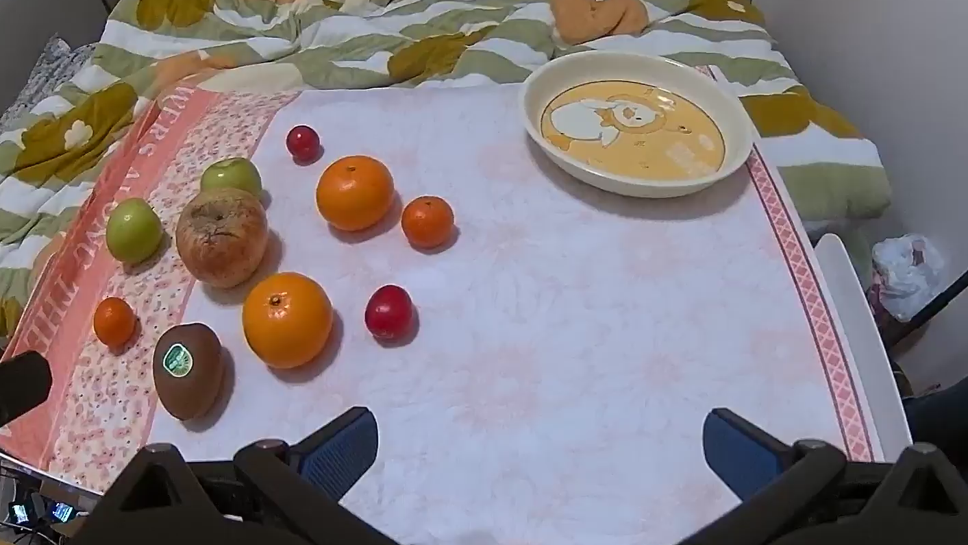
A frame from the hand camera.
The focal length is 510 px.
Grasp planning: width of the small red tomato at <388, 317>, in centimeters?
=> 3.0 centimeters
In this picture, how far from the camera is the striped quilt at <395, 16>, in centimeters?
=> 94.8 centimeters
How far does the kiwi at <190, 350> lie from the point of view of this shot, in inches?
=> 10.1 inches
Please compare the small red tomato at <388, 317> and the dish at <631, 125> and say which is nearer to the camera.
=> The small red tomato
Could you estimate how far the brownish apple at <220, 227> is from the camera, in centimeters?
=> 29.4 centimeters
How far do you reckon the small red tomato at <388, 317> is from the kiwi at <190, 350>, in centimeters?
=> 12.9 centimeters
